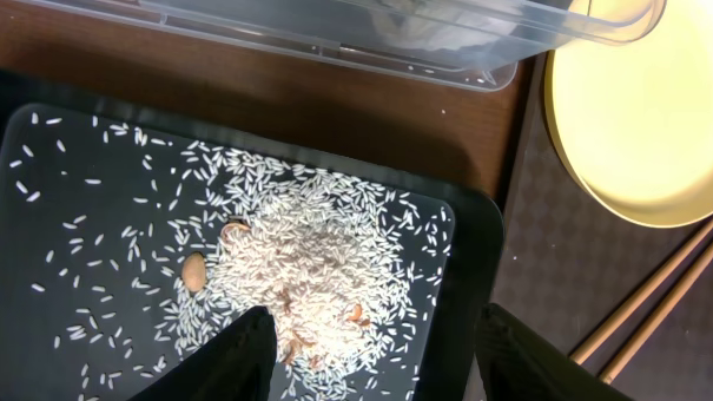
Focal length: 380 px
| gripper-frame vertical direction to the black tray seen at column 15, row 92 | Up. |
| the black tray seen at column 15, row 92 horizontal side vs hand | Left. |
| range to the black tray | 0.178m. |
